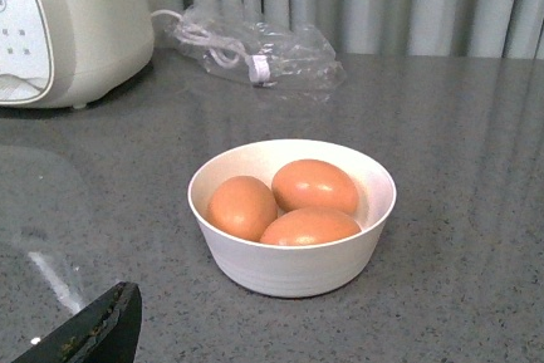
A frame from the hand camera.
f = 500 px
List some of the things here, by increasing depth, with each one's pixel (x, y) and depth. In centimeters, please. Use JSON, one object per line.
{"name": "white bowl", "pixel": [317, 270], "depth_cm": 25.8}
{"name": "brown egg", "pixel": [315, 225], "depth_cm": 26.5}
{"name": "brown egg", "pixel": [244, 206], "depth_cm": 28.6}
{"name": "brown egg", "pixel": [309, 182], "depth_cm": 31.3}
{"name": "white power cord", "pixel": [228, 53], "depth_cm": 61.2}
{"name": "clear plastic bag", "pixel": [230, 40], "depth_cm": 61.3}

